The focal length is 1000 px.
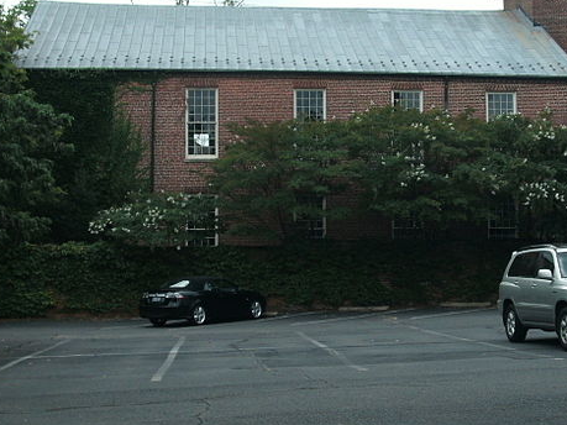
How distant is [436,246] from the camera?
36.0m

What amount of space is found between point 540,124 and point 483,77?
21.5ft

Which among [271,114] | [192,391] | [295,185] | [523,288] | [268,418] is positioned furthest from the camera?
[271,114]

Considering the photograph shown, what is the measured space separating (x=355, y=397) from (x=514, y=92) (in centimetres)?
3001

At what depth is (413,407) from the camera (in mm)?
10591

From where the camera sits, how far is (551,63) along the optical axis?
1573 inches

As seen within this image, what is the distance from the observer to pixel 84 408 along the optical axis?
449 inches

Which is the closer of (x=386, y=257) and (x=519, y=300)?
(x=519, y=300)

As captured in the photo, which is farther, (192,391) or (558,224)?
(558,224)

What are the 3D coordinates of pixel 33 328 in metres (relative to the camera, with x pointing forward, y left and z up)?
(29.69, 7.31, -3.37)

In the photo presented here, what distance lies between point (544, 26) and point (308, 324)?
21.2 m

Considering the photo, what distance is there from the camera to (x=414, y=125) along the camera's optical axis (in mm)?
32741

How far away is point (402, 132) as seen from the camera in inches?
1278

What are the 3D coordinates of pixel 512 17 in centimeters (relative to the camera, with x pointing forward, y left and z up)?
(4376, -1018, 866)

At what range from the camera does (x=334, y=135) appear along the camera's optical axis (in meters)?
32.9

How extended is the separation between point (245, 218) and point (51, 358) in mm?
16765

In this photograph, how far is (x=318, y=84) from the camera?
127ft

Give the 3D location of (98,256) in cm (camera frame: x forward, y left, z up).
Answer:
(3365, 618, -145)

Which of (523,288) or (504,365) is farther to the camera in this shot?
(523,288)

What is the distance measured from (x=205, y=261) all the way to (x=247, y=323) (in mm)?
5635

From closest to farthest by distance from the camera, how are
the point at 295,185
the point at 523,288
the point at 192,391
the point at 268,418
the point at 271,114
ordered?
1. the point at 268,418
2. the point at 192,391
3. the point at 523,288
4. the point at 295,185
5. the point at 271,114

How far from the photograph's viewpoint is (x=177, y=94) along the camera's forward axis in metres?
38.2

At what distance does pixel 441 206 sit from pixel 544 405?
906 inches
